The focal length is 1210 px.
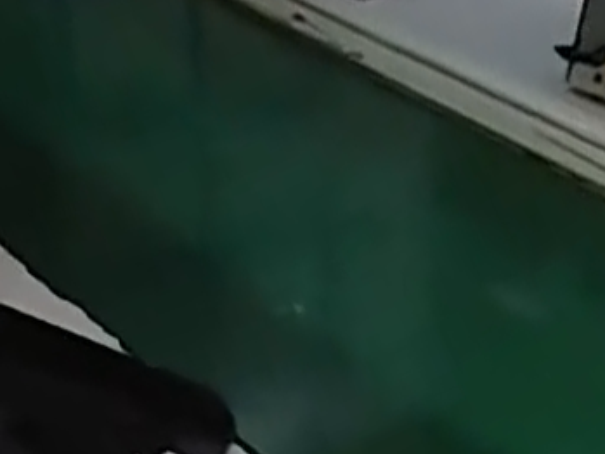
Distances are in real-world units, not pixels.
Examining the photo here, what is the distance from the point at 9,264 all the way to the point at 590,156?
0.35 meters

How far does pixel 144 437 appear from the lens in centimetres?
43.0

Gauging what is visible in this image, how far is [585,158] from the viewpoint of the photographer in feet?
2.39

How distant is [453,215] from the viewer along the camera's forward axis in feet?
3.23

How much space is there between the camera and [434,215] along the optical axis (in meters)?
1.02

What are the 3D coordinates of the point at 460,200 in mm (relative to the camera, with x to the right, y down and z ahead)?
(127, -22, 968)

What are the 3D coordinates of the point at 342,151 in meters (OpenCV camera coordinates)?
(0.035, -0.065, 1.057)

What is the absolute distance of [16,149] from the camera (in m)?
1.32

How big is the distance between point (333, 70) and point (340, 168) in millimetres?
124

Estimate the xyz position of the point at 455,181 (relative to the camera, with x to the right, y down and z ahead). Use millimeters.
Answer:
(123, -37, 973)

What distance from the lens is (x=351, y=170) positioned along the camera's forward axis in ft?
3.50

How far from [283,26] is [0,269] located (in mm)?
453

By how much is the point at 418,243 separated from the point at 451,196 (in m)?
0.10

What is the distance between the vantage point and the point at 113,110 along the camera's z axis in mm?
1312

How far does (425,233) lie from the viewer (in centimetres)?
105.7

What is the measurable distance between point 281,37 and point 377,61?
0.585 ft

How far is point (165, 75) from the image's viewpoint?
124.3 centimetres

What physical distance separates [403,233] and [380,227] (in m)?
0.03
